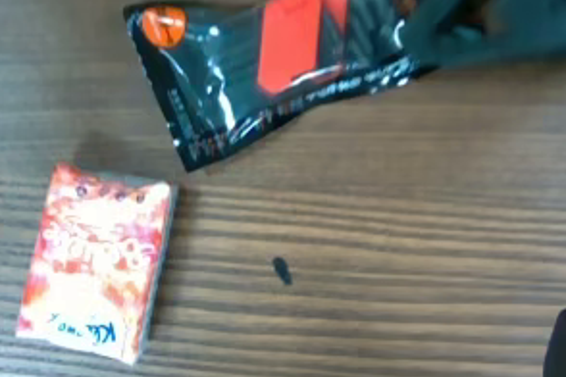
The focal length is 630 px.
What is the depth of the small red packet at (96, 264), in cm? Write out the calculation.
Actual span: about 6.9 cm
Opposite edges: (77, 349), (117, 178)
Span in the image = sqrt((117 - 77)^2 + (349 - 178)^2) = 176 px
Distance from the camera = focal length * actual span / span in the image = 630 * 6.9 / 176 = 24.7 cm
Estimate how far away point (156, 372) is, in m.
0.272
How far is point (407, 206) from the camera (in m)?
0.277
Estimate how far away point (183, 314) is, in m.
0.275
